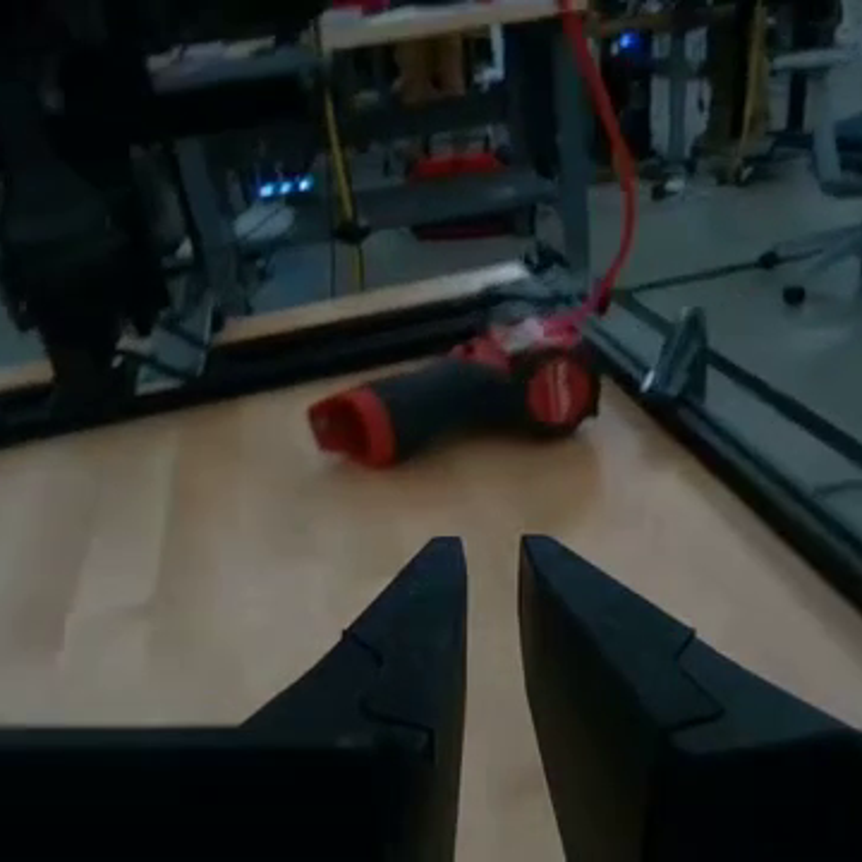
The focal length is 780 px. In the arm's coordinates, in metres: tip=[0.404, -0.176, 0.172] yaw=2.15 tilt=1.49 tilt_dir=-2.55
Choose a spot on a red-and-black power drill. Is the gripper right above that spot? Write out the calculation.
Red-and-black power drill: at (518, 381)
Where the gripper would land: below the image
Offset right in the image ≈ 0.035 m
Offset up in the image ≈ 0.332 m
Image right, in the arm's axes = (cos(yaw), sin(yaw)) = (cos(2.15), sin(2.15)) = (-0.547, 0.837)
Image up, in the arm's axes = (-sin(yaw), cos(yaw)) = (-0.837, -0.547)
Move = offset right · image right + offset up · image up = 0.035 · (-0.547, 0.837) + 0.332 · (-0.837, -0.547) = (-0.297, -0.152) m
Target = tip + move = (0.404, -0.176) + (-0.297, -0.152) = (0.107, -0.328) m
Distance to move = √((-0.297)² + (-0.152)²) = 0.334 m
Lined up (within 0.02 m)? 0.334 ≥ 0.02, so no
